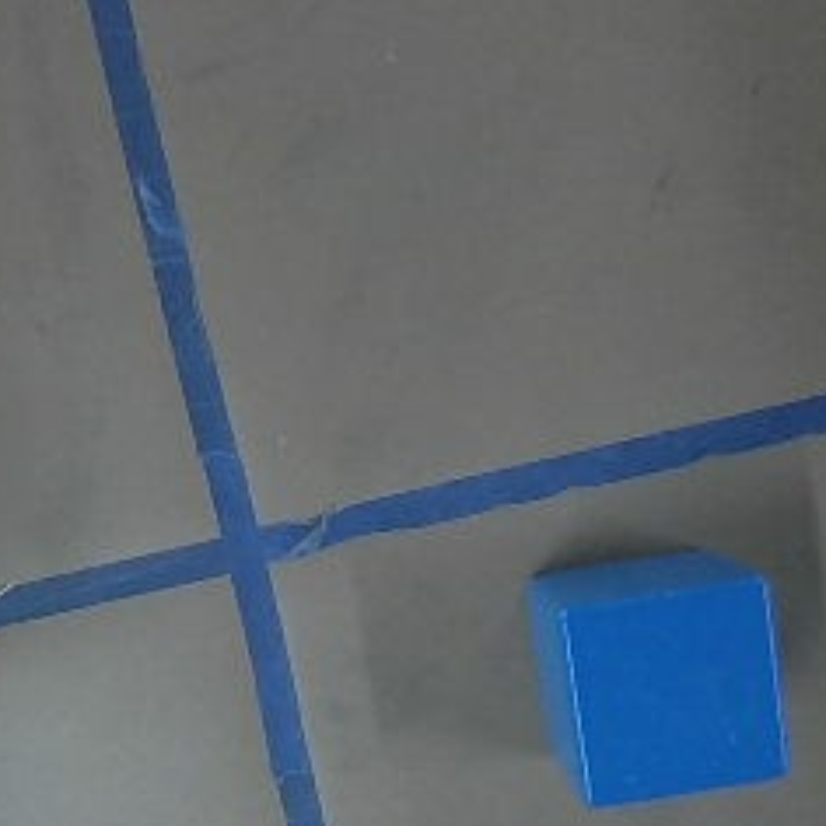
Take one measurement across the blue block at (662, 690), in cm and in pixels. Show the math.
Actual size ~ 5.8 cm
Edges: (643, 562), (678, 794)
Size in the image = sqrt((678 - 643)**2 + (794 - 562)**2) = 235 px
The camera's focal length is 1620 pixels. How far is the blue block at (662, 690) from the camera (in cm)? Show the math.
Distance = focal length * actual size / size in the image = 1620 * 5.8 / 235 = 40.0 cm
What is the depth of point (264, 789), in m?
0.437
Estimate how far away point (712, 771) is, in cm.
38.1
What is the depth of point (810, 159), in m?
0.407
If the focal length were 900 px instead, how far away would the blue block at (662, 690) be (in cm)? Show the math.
Distance = focal length * actual size / size in the image = 900 * 5.8 / 235 = 22.2 cm
